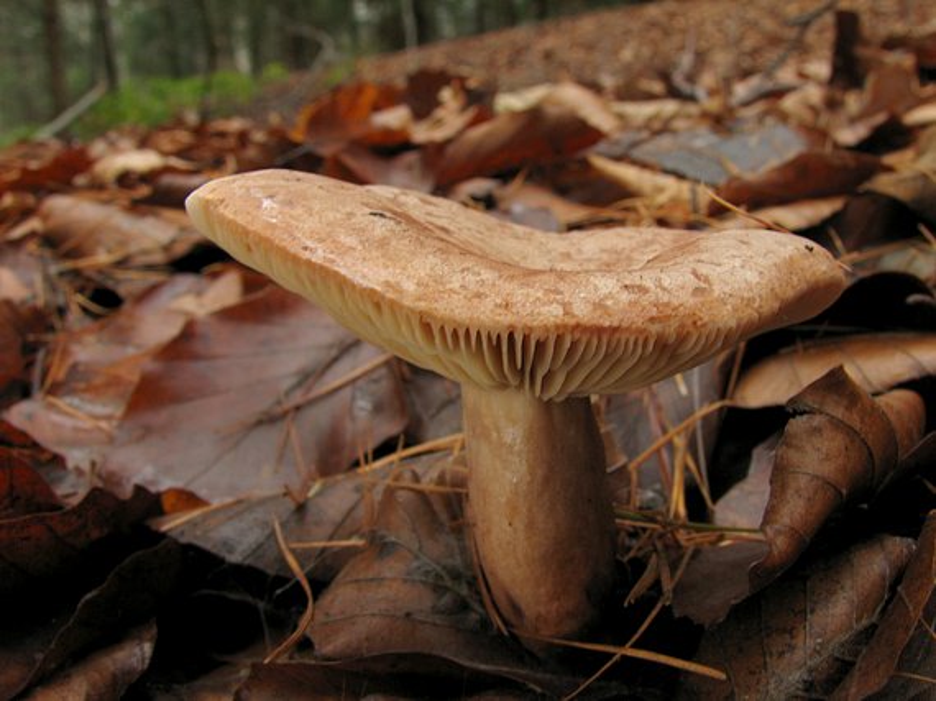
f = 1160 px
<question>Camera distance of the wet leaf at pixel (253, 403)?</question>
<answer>8 inches</answer>
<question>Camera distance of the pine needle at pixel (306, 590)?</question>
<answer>6 inches</answer>
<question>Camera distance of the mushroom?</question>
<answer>5 inches</answer>
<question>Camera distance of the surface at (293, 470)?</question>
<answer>7 inches</answer>
